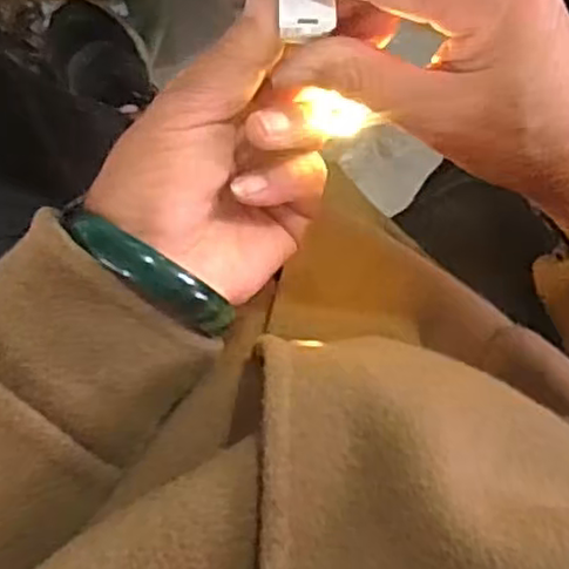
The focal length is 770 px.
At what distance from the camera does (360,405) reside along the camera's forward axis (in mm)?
229

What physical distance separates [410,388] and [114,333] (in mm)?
95

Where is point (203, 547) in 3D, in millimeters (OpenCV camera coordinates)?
(-21, 67, 213)

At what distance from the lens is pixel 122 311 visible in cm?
25.1

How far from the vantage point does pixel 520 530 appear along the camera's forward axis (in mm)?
205

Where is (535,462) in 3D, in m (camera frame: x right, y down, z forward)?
(0.077, 0.053, 0.246)

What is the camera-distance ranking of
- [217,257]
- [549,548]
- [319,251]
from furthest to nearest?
1. [319,251]
2. [217,257]
3. [549,548]

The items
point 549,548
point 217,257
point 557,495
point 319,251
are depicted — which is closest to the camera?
point 549,548

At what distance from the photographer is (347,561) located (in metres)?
0.214

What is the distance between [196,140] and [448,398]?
113 millimetres

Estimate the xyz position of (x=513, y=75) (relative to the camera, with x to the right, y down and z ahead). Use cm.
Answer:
(7.3, -6.6, 23.7)

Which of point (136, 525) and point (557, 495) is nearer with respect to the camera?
point (136, 525)

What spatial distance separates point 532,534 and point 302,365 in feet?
0.248

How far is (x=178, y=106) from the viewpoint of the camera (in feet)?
0.825

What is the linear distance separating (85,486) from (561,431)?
0.154 m

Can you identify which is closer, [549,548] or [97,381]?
[549,548]

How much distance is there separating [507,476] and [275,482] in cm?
7.1

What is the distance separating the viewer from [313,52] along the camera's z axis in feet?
0.806

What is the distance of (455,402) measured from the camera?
238mm

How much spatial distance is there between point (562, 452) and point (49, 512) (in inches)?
6.37

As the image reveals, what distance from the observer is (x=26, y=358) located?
9.78 inches

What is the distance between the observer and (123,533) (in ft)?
0.698

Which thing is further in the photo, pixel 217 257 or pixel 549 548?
pixel 217 257
